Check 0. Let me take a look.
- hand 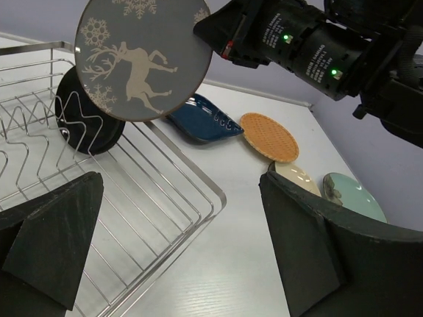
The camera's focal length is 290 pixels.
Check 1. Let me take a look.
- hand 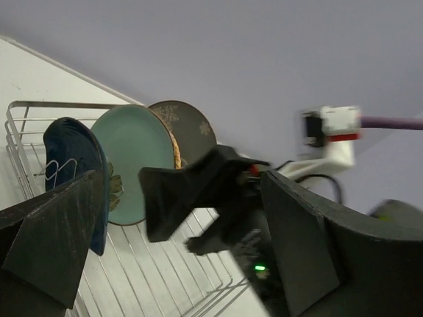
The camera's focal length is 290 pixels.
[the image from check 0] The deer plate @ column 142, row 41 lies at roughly forty centimetres from the camera.
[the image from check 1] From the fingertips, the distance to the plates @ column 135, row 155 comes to thirty-five centimetres.
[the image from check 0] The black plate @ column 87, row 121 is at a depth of forty-six centimetres.
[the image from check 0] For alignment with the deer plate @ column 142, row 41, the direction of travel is left.
